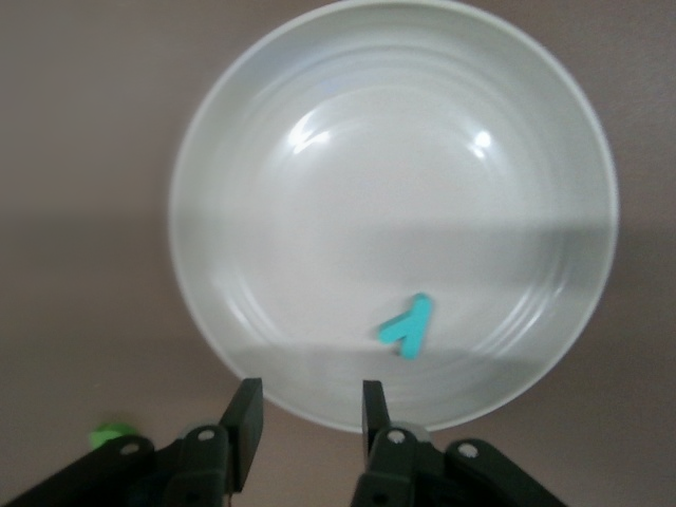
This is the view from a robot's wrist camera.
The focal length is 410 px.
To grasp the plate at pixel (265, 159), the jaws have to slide left.
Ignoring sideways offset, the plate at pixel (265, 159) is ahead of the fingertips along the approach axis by 4.4 centimeters.
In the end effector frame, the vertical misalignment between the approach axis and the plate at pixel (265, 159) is 10.1 centimeters up.
